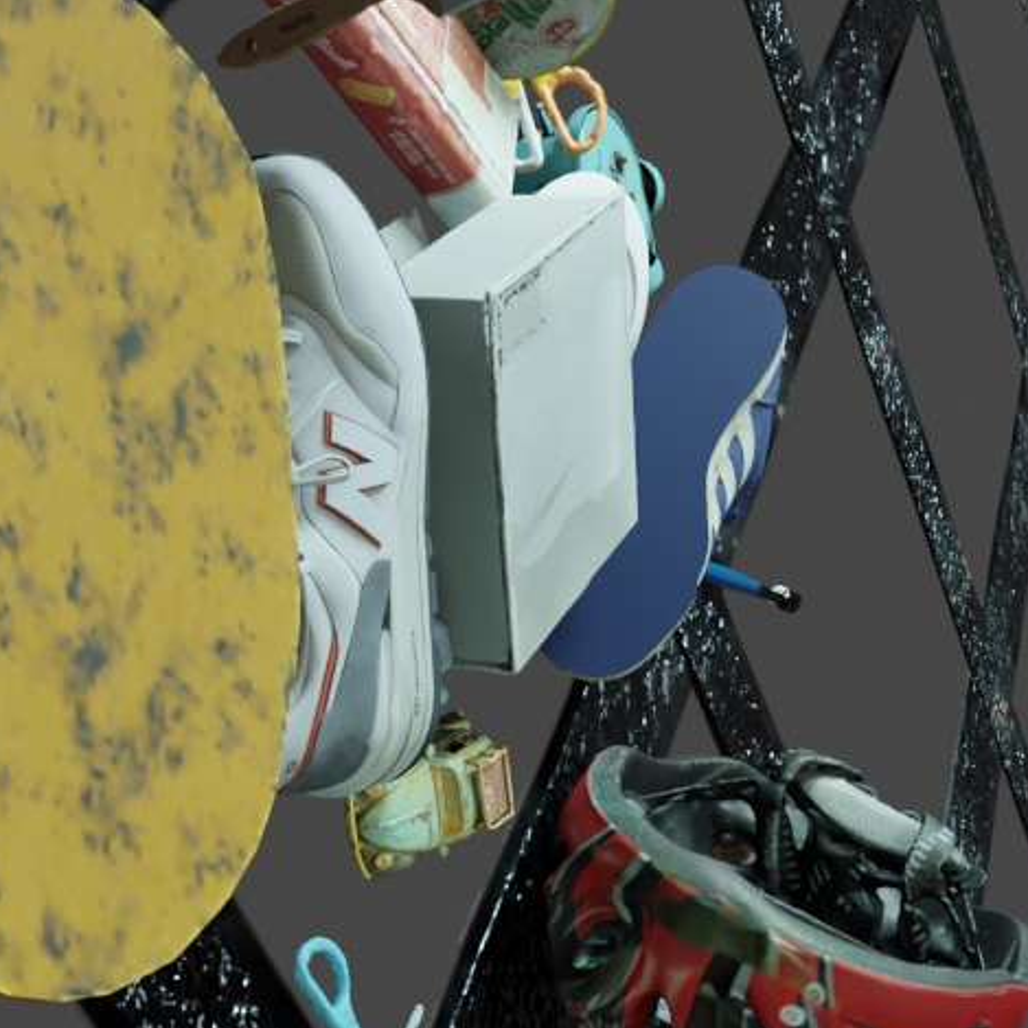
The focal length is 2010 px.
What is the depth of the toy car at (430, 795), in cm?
82.5
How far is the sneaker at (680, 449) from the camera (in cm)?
103.2
